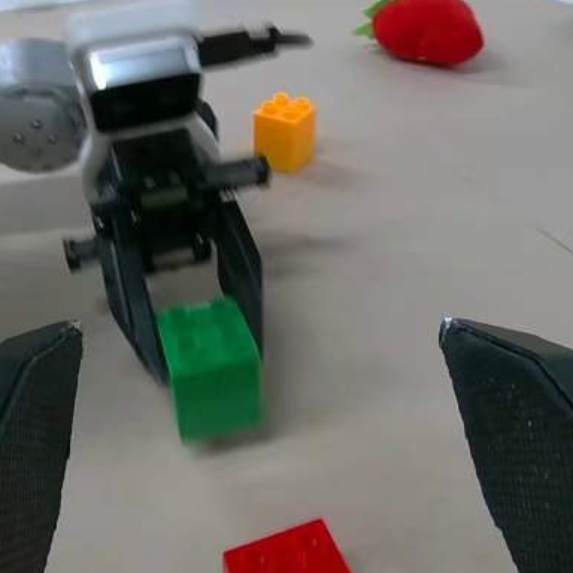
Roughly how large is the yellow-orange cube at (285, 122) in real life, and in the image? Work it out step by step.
Actual size: about 4.9 cm
Opposite edges: (285, 94), (285, 170)
Size in the image = 170 - 94 = 76 px
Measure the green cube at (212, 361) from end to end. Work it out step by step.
Actual size: about 4.9 cm
Opposite edges: (201, 304), (227, 434)
Size in the image = sqrt((227 - 201)^2 + (434 - 304)^2) = 133 px
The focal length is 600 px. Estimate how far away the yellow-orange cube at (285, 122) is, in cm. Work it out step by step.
Distance = focal length * actual size / size in the image = 600 * 4.9 / 76 = 38.7 cm
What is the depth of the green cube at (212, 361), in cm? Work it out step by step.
Distance = focal length * actual size / size in the image = 600 * 4.9 / 133 = 22.1 cm
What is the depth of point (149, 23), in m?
0.226
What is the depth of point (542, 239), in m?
0.331
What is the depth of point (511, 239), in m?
0.331
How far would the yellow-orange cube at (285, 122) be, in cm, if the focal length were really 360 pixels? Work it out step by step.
Distance = focal length * actual size / size in the image = 360 * 4.9 / 76 = 23.2 cm
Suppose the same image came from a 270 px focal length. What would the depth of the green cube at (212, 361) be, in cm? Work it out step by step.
Distance = focal length * actual size / size in the image = 270 * 4.9 / 133 = 9.9 cm
